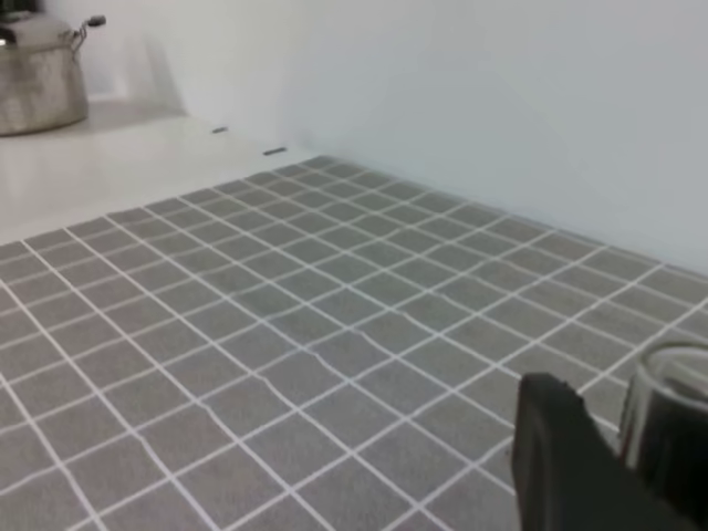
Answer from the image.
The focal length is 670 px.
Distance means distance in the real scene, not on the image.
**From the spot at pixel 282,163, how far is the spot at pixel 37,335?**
about 41.4 centimetres

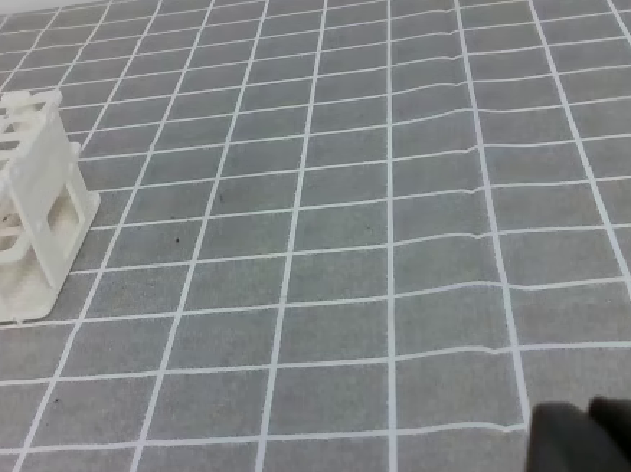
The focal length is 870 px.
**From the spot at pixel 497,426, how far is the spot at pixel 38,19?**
about 59.2 centimetres

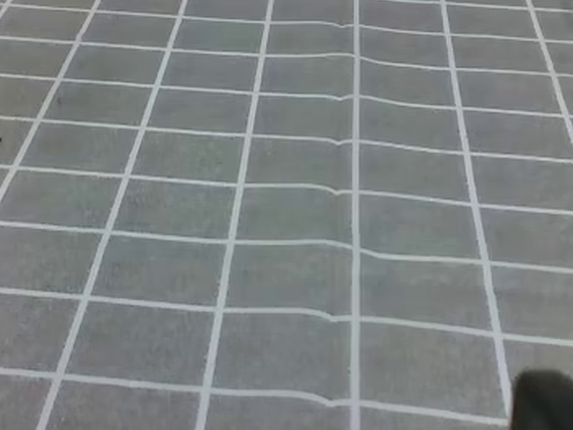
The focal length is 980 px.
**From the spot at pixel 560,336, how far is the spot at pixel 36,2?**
about 33.1 centimetres

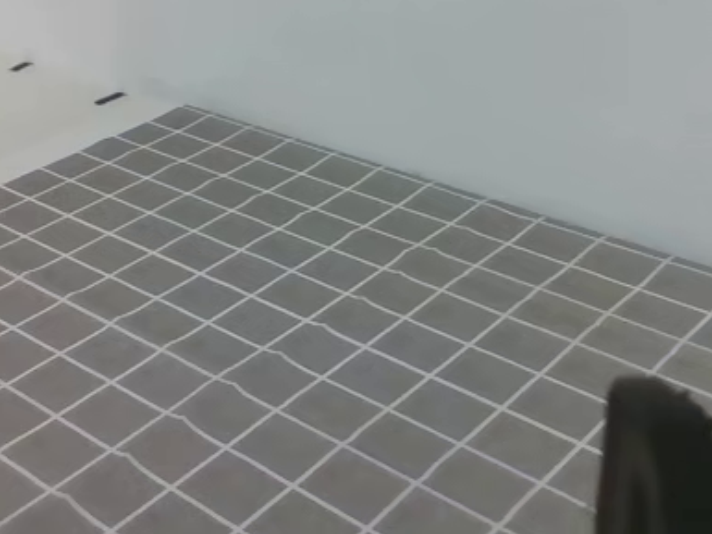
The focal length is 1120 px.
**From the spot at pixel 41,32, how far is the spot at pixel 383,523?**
about 77.0 centimetres

